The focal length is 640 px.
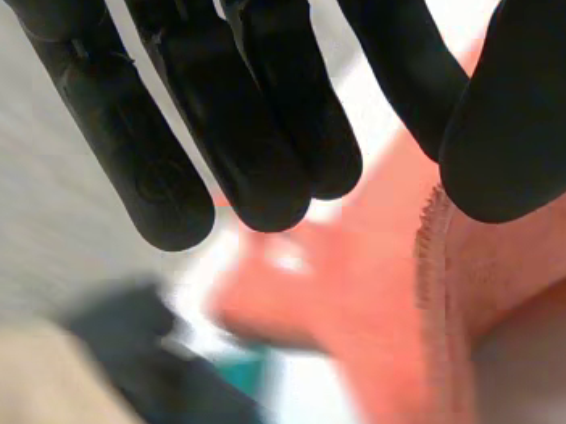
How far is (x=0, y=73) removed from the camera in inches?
23.73

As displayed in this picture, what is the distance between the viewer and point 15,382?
10.74 inches

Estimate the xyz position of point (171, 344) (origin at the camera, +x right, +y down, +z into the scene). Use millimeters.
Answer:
(-55, 67, 322)

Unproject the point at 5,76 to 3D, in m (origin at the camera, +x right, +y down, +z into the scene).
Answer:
(-0.250, -0.123, 0.605)

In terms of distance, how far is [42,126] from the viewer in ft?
2.02

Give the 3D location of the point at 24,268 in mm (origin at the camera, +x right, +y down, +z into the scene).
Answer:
(-237, 53, 607)

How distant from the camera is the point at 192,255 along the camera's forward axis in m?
0.68

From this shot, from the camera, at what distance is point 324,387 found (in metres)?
0.31

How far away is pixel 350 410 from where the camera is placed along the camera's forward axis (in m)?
0.29

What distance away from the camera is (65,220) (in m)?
0.62

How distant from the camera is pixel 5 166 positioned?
603 mm

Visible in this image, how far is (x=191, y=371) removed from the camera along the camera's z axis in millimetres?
312
